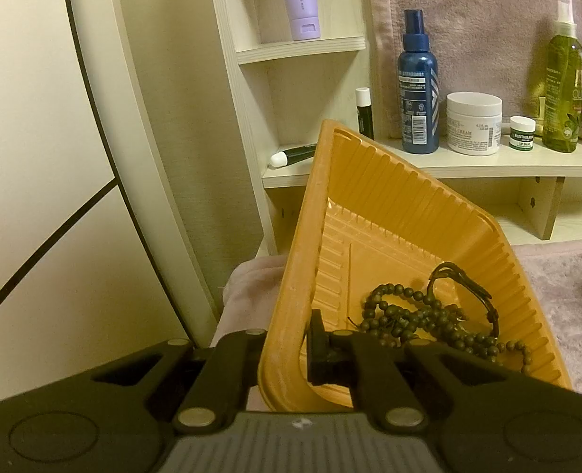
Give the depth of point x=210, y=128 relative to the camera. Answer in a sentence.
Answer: Looking through the camera, point x=210, y=128 is about 0.442 metres away.
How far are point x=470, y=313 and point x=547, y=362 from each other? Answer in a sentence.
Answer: Point x=470, y=313 and point x=547, y=362 are 0.102 metres apart.
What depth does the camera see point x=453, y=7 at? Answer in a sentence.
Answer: The picture puts point x=453, y=7 at a depth of 0.294 metres.
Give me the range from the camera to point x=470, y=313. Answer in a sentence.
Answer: Point x=470, y=313 has a depth from the camera of 0.275 metres.
